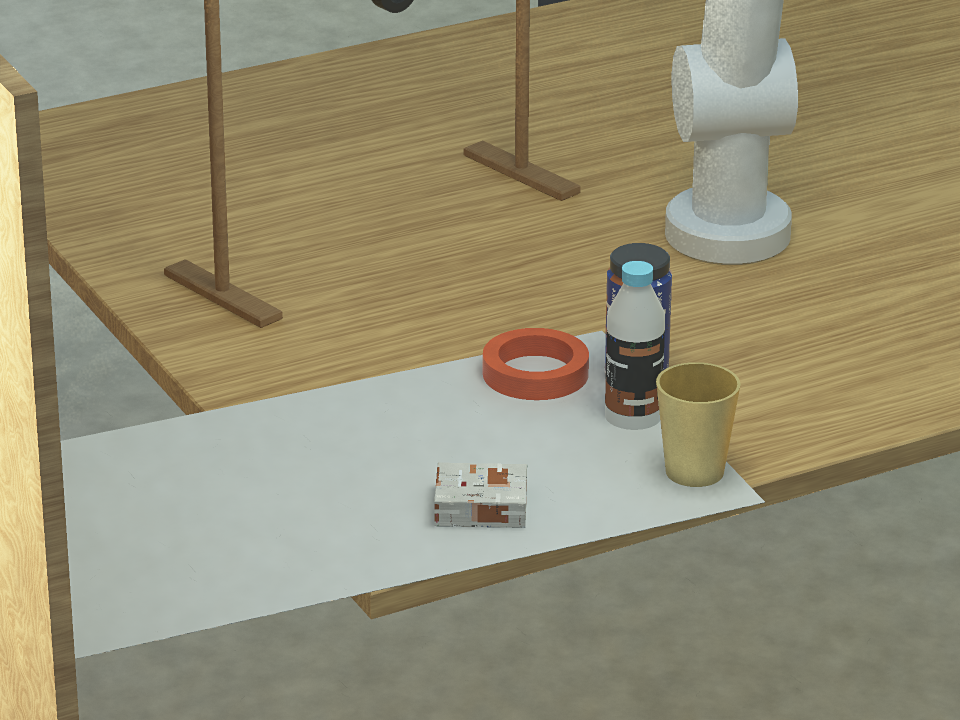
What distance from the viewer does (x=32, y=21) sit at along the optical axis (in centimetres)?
627.9

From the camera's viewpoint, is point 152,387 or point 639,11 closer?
point 639,11

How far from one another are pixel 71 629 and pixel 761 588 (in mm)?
1839

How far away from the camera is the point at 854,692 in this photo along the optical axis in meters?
4.387

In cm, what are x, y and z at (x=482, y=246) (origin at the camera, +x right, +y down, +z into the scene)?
(0.3, -12.3, 367.7)

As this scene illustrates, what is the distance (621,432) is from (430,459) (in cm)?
19.4

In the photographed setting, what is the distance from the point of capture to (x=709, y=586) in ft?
15.113

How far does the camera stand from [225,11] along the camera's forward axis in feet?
20.745

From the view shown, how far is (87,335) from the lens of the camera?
522.2 centimetres

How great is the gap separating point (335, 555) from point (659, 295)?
1.485ft

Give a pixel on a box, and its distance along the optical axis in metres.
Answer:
(480,495), 3.169 metres

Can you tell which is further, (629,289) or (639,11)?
(639,11)

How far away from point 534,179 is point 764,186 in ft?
0.944

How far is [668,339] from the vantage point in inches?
133.46

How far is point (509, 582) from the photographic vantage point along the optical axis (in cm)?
461.4

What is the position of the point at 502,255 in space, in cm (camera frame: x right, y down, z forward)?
(2.4, -11.3, 365.9)

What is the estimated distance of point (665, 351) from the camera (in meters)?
3.390

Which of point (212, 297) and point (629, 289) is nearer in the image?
point (629, 289)
